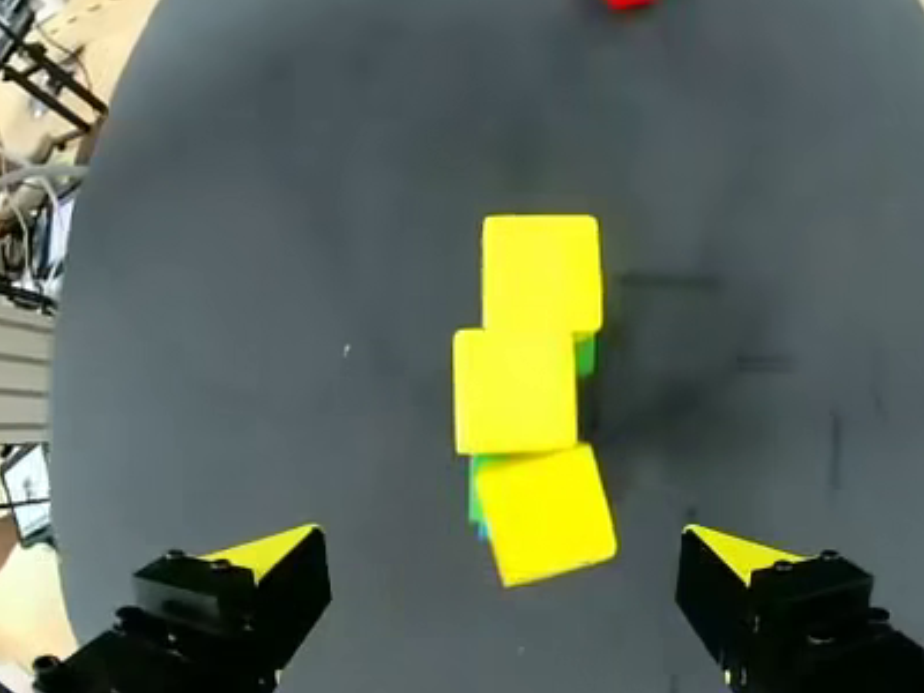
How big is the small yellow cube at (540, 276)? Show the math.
Real size ≈ 3.0 cm
Endpoints: (483, 276), (599, 276)
Apparent size = 599 - 483 = 116 px
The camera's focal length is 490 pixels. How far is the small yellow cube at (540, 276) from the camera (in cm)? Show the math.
Depth = focal length · real size / apparent size = 490 · 3.0 / 116 = 12.7 cm
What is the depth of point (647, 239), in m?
0.216
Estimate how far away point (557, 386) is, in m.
0.121
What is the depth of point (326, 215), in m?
0.214
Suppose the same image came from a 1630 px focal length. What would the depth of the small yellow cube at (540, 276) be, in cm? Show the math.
Depth = focal length · real size / apparent size = 1630 · 3.0 / 116 = 42.2 cm
